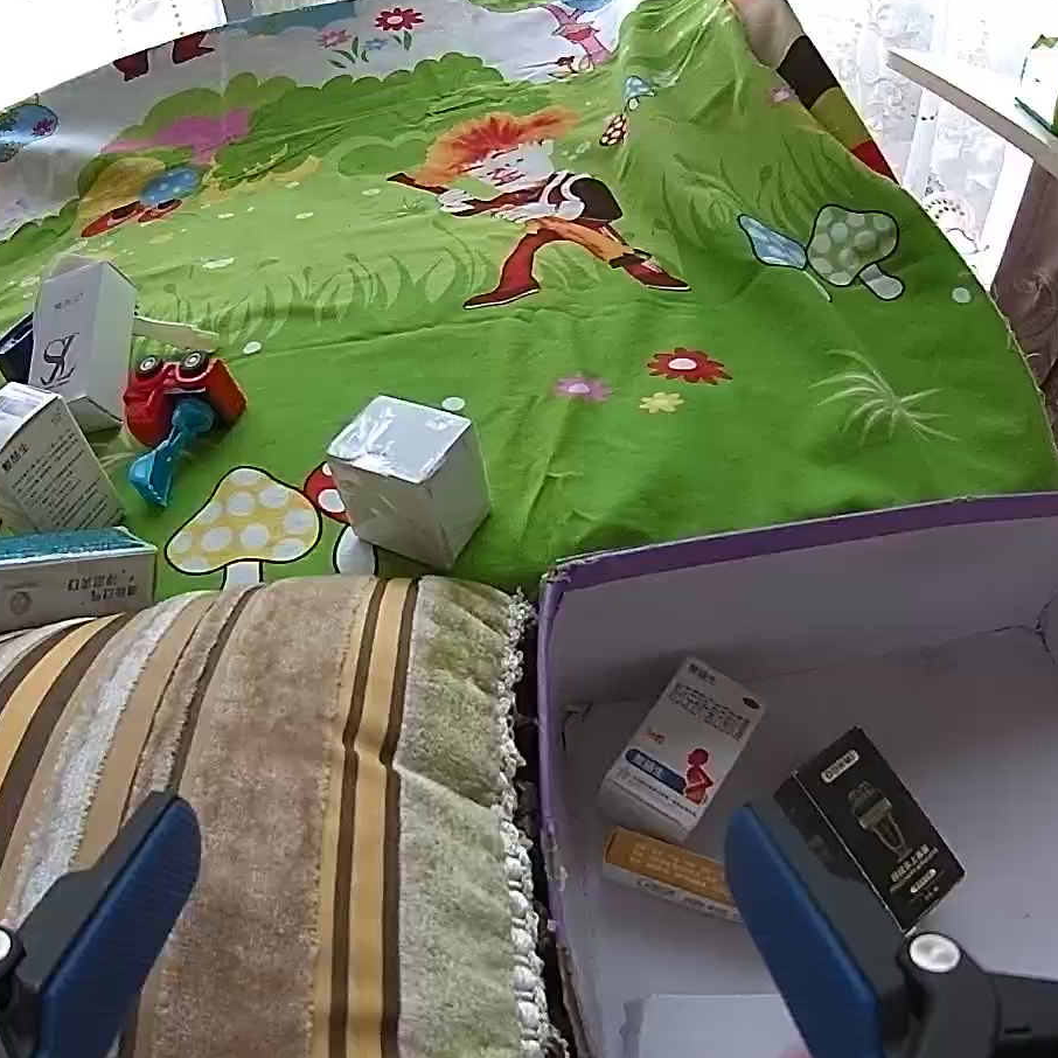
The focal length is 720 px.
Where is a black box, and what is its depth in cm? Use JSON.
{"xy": [851, 808], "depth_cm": 24.6}
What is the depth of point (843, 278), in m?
0.315
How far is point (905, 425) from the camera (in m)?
0.257
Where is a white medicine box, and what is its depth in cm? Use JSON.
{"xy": [404, 465], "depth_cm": 22.0}
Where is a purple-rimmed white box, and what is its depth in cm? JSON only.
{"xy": [1039, 660], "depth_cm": 30.1}
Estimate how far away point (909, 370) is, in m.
0.283
